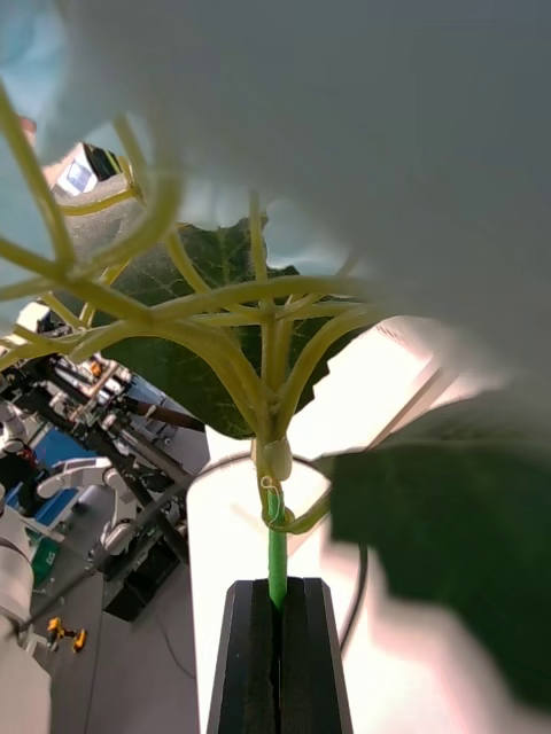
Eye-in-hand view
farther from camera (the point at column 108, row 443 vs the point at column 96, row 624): The point at column 96, row 624
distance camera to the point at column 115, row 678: 232 cm
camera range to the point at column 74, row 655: 284 cm
